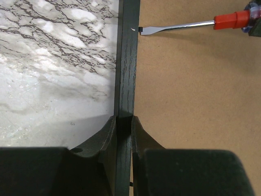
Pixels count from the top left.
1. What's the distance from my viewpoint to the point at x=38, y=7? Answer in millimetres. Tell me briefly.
The point at x=38, y=7 is at a depth of 123 mm.
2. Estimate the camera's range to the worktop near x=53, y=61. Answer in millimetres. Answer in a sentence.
The picture puts the worktop near x=53, y=61 at a depth of 131 mm.
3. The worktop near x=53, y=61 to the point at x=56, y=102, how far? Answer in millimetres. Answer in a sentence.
Measured in 3D, the distance from the worktop near x=53, y=61 to the point at x=56, y=102 is 34 mm.
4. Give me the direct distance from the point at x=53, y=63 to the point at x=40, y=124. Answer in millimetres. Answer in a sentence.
The segment joining the point at x=53, y=63 and the point at x=40, y=124 has a length of 52 mm.
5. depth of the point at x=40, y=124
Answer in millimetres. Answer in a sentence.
The camera is separated from the point at x=40, y=124 by 134 mm.
